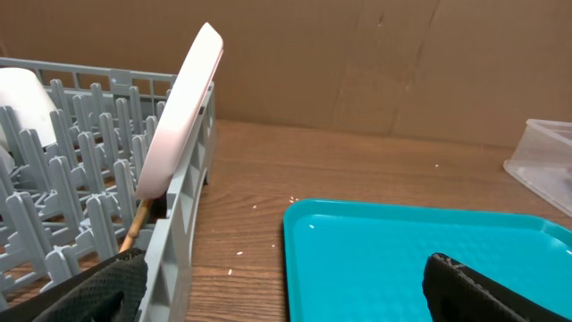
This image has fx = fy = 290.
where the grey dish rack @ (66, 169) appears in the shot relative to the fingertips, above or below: above
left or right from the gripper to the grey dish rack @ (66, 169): left
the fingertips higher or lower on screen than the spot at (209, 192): lower
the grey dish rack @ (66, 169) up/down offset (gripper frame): 5.1 centimetres down
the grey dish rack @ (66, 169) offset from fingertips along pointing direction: 16.3 centimetres
